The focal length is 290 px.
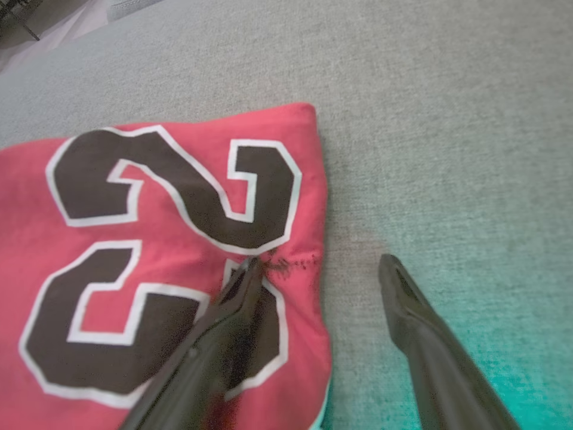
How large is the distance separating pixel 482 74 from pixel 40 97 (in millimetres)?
335

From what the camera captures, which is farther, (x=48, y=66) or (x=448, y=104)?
(x=48, y=66)

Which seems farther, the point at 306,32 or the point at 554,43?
the point at 306,32

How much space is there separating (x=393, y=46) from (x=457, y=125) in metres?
0.059

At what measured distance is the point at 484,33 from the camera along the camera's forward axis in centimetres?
12.9

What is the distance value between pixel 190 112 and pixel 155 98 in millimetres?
39

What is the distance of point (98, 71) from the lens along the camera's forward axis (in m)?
0.249

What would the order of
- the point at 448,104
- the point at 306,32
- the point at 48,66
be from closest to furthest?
1. the point at 448,104
2. the point at 306,32
3. the point at 48,66

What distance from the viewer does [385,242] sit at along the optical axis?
3.96 inches

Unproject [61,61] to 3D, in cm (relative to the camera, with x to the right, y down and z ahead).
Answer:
(-21.8, -14.9, 30.0)

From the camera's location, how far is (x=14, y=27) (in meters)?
1.988

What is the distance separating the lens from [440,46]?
0.132 m

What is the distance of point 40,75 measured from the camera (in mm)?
300

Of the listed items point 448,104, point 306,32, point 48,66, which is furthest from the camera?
point 48,66

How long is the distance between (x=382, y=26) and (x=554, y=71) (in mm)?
83

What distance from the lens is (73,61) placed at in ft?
0.935

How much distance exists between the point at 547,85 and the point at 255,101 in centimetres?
12.9

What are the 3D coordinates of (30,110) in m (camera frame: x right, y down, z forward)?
(-0.217, -0.089, 0.263)

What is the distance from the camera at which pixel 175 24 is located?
0.244m

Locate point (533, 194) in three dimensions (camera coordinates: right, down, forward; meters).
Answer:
(0.078, -0.006, 0.086)

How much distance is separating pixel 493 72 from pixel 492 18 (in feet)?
0.134

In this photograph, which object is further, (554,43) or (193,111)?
(193,111)

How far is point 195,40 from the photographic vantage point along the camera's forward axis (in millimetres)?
212
